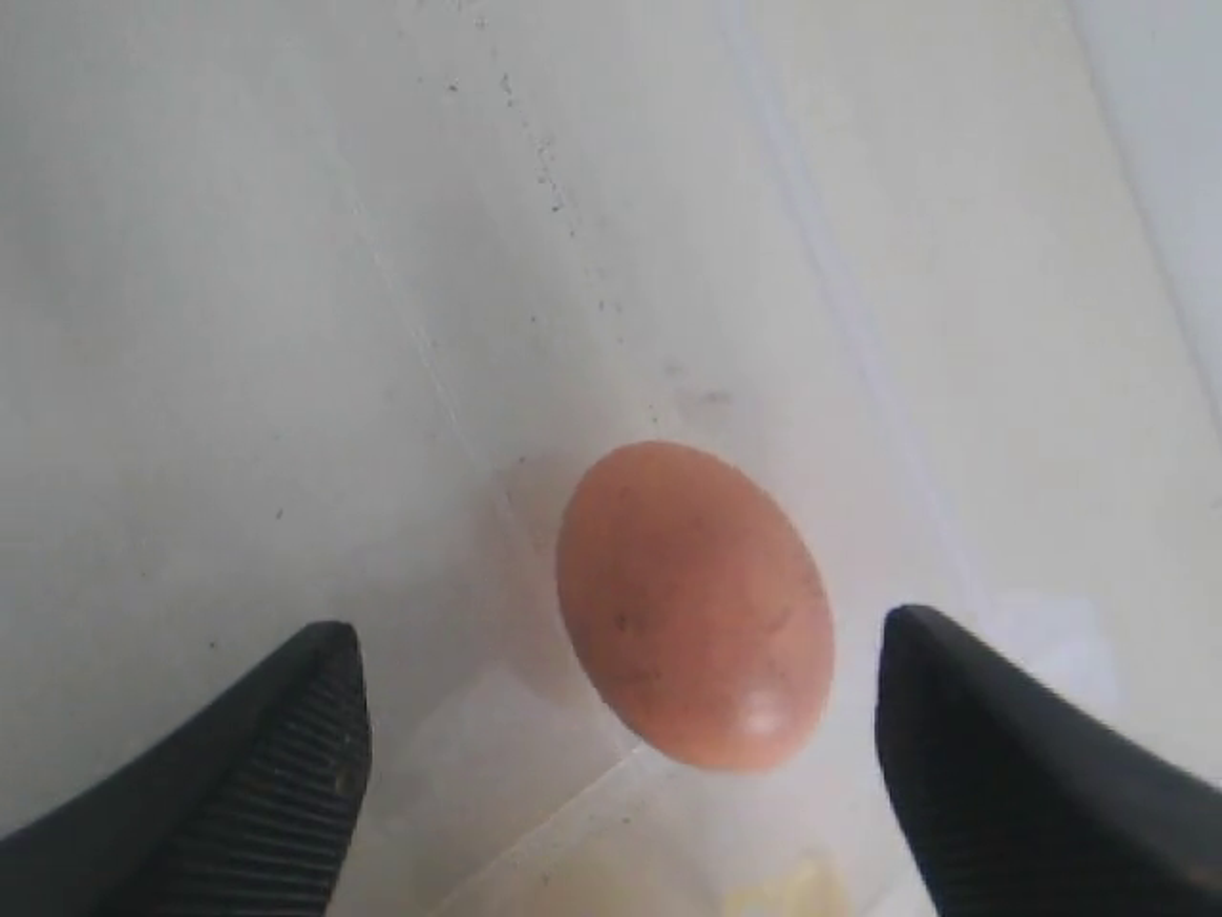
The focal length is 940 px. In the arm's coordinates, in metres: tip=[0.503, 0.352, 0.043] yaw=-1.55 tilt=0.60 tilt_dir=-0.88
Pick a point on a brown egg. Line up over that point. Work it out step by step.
Brown egg: pixel (694, 602)
Going straight down, the gripper lands at: (446, 601)
Error right in the image ≈ 0.024 m
Error up in the image ≈ 0.005 m
Image right, in the arm's axes = (cos(yaw), sin(yaw)) = (cos(-1.55), sin(-1.55)) = (0.021, -1.000)
Image up, in the arm's axes = (-sin(yaw), cos(yaw)) = (1.000, 0.021)
Move = error right × image right + error up × image up = 0.024 × (0.021, -1.000) + 0.005 × (1.000, 0.021) = (0.006, -0.024) m
Target = tip + move = (0.503, 0.352) + (0.006, -0.024) = (0.509, 0.328) m
Length of the move = √(0.006² + (-0.024)²) = 0.025 m
Already lined up (within 0.02 m)? 0.025 ≥ 0.02, so no
